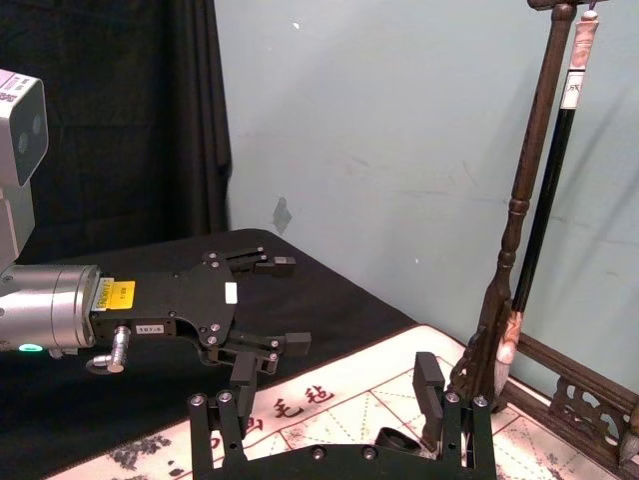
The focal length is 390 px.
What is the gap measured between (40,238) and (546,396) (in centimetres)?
84.3

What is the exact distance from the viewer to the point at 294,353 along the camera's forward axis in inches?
10.79

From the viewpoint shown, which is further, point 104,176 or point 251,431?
point 104,176

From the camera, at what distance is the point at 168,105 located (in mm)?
839

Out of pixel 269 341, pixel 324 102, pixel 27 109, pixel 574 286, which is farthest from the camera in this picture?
pixel 324 102

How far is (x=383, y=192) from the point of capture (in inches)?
20.56

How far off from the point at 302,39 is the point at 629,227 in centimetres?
50.1

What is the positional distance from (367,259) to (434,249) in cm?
12.2

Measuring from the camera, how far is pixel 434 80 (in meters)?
0.429

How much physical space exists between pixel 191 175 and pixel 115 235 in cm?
20.4

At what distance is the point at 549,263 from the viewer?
36.4 cm

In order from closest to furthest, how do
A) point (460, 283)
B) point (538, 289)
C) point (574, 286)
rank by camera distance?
point (574, 286), point (538, 289), point (460, 283)

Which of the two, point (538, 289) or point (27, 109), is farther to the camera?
point (538, 289)

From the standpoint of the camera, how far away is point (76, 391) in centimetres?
36.8

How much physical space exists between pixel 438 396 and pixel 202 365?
32.2 cm

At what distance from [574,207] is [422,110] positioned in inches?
7.58

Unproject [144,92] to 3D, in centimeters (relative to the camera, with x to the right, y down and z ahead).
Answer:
(-35.4, -30.2, 79.9)

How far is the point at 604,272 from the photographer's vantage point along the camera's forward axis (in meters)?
0.329

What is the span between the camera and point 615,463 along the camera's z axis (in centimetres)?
24.9

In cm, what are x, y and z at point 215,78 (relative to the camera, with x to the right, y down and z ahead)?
(-21.9, -34.6, 83.9)

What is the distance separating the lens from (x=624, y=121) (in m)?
0.300

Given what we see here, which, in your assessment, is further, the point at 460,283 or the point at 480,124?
the point at 460,283

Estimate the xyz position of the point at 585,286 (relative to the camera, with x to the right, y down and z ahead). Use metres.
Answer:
(0.236, 0.041, 0.343)
